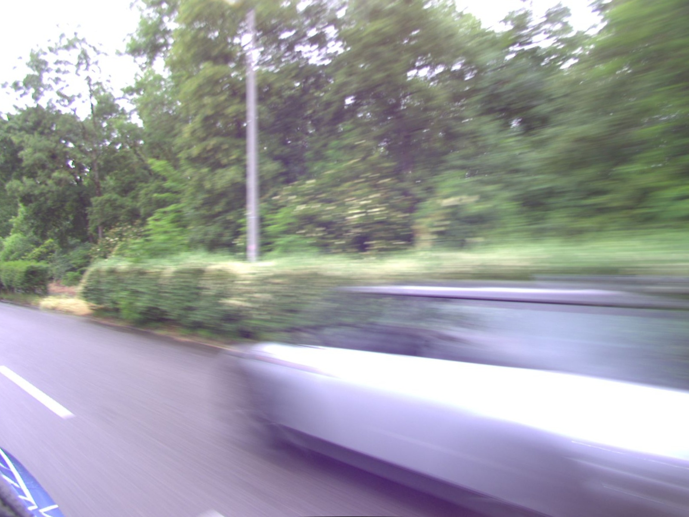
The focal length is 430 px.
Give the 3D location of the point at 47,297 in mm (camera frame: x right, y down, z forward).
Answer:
(-12876, 1638, 18939)

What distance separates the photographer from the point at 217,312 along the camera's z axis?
8473mm

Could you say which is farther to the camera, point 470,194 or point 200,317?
point 470,194

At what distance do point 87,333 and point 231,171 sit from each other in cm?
913

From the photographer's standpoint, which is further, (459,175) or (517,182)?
(459,175)

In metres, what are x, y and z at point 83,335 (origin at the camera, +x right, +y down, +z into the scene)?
(-5.90, 1.69, 9.86)

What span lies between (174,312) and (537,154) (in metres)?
9.05

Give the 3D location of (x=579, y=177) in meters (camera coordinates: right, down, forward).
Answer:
(5.79, -1.93, 10.41)

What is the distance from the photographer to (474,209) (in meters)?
9.98

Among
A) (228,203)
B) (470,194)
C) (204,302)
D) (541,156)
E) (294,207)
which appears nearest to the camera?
(204,302)

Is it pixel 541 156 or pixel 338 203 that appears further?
pixel 338 203

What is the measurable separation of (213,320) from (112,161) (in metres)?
27.6

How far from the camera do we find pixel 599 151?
10517 mm

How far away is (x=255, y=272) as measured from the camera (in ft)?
24.7

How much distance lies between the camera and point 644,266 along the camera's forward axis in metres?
3.71

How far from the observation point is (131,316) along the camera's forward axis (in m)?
10.8

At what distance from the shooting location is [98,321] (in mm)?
12797

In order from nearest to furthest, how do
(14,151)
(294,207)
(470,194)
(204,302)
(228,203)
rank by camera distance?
(204,302), (470,194), (294,207), (228,203), (14,151)

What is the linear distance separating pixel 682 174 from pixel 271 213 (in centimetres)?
1371

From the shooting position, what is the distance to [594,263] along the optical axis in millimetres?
3973

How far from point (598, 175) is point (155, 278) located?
34.6 ft

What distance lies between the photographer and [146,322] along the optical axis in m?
11.1

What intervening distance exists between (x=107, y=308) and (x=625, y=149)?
1499 centimetres
